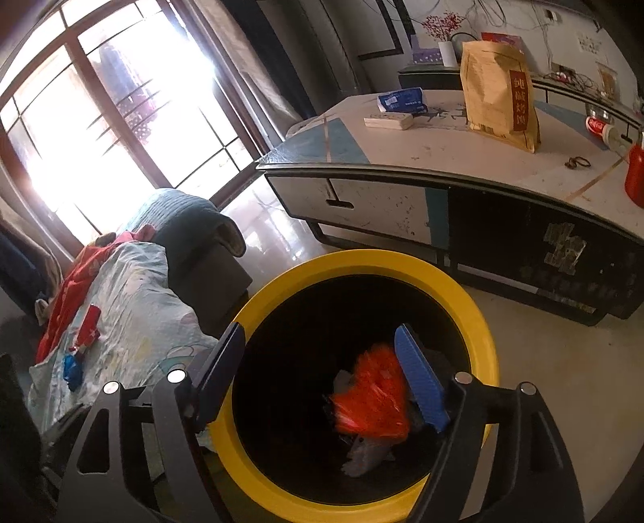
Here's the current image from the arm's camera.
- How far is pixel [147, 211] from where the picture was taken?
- Roughly 1.0 m.
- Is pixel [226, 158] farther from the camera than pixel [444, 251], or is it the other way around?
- Pixel [226, 158].
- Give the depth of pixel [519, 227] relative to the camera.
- Roughly 0.4 m.
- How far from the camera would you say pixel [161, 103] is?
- Roughly 1.2 m.
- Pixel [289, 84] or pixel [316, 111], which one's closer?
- Pixel [289, 84].
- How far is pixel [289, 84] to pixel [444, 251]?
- Roughly 1.7 m.
